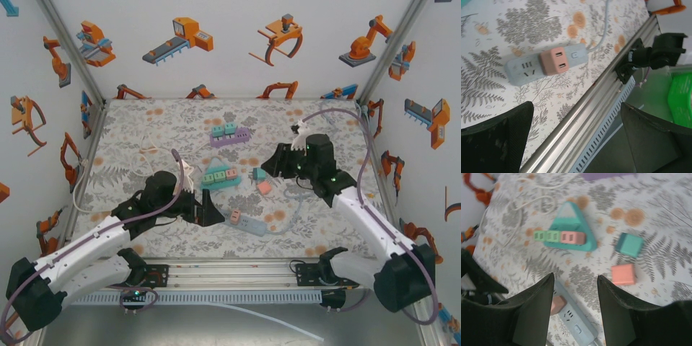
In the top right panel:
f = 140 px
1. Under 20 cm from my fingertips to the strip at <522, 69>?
Yep
